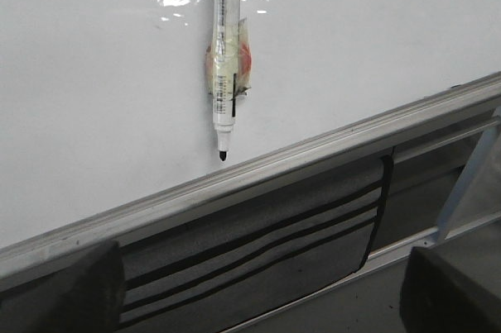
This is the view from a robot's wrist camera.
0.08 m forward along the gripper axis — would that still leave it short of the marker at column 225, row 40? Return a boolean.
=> True
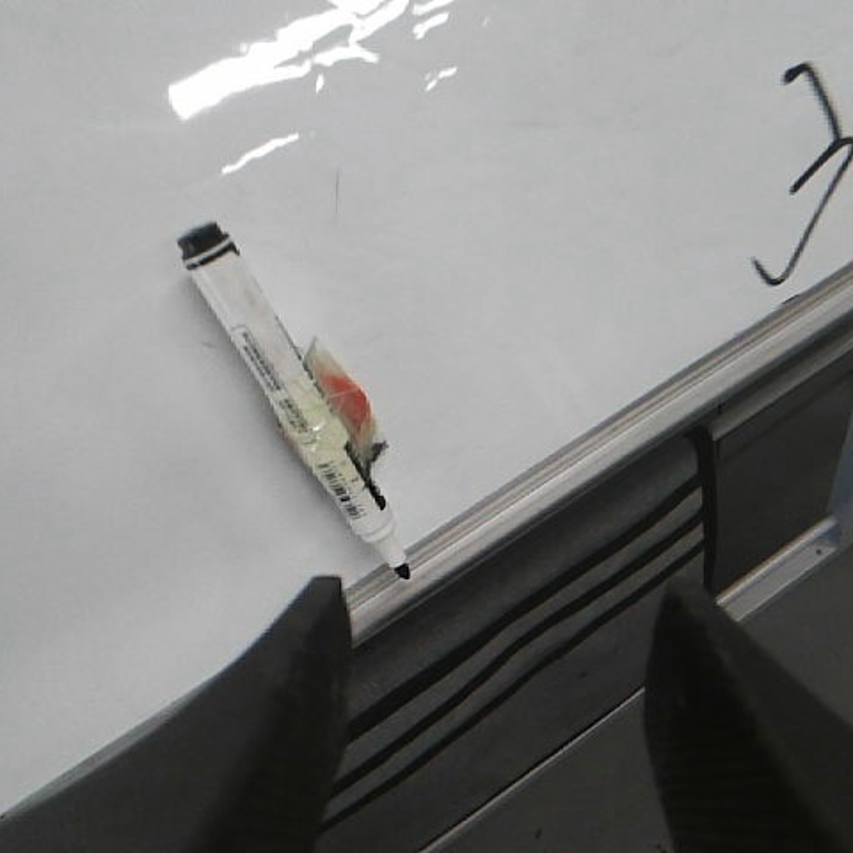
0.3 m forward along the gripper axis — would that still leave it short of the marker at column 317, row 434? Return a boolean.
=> False
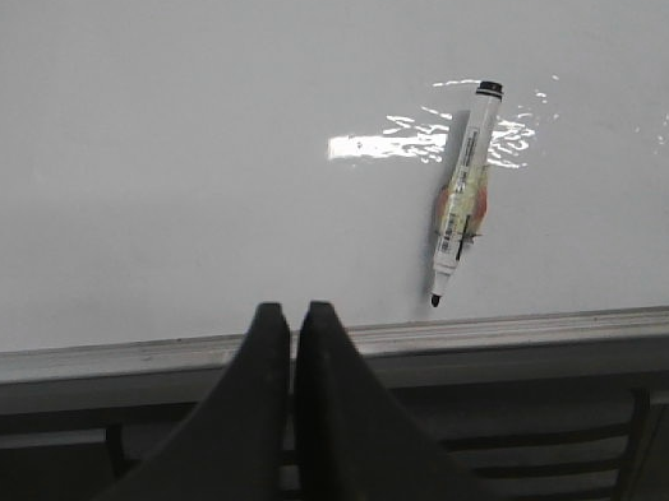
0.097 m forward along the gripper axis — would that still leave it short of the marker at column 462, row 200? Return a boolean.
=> True
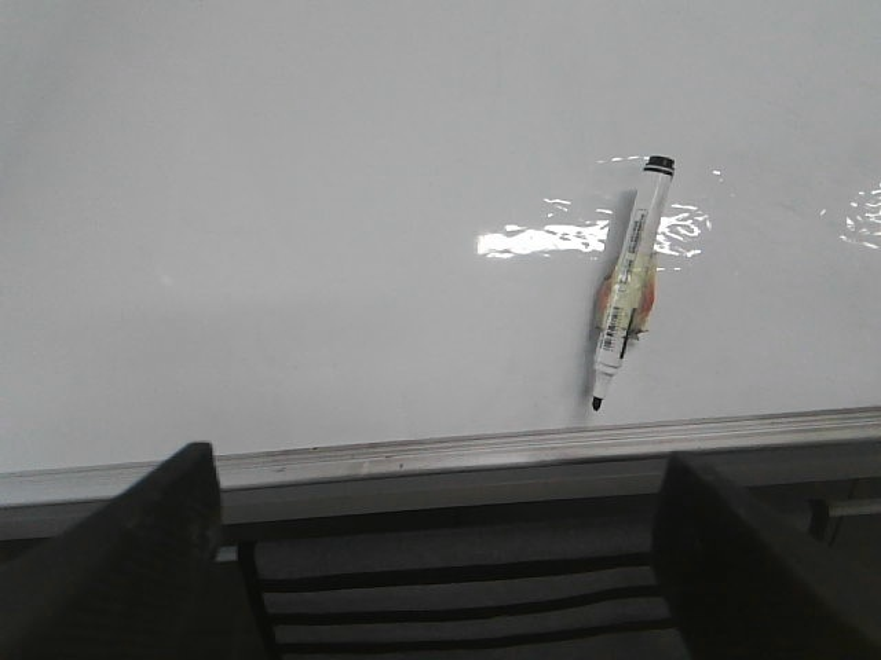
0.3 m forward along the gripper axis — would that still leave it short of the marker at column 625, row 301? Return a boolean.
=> False
